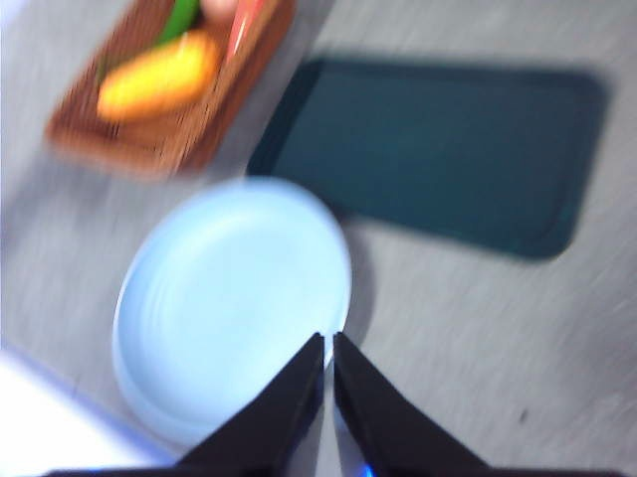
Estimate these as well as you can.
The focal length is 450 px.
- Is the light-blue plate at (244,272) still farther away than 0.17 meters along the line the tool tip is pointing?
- Yes
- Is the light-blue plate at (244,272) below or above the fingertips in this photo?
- Above
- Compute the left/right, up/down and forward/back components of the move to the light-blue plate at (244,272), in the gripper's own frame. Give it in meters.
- 0.069 meters left; 0.090 meters down; 0.232 meters forward
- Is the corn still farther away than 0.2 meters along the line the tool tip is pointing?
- Yes
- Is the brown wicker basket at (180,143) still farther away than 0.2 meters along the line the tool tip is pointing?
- Yes
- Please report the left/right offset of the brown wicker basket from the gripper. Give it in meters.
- 0.121 meters left
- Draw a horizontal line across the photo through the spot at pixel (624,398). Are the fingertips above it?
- Yes
